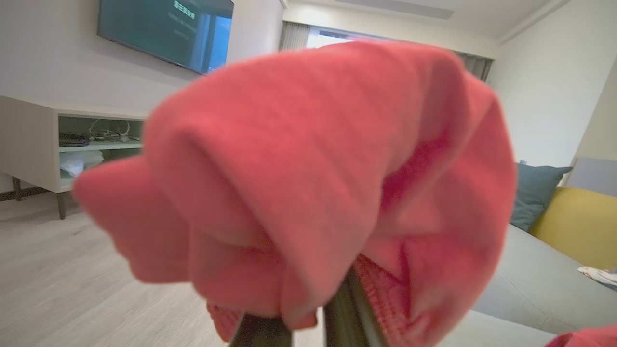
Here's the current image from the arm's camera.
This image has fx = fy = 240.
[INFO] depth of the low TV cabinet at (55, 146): 0.926 meters
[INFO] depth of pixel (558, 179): 1.247 meters
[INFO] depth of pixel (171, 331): 0.685 meters
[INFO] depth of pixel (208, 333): 0.703 meters
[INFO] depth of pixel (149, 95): 1.705 meters
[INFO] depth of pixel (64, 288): 0.732 meters
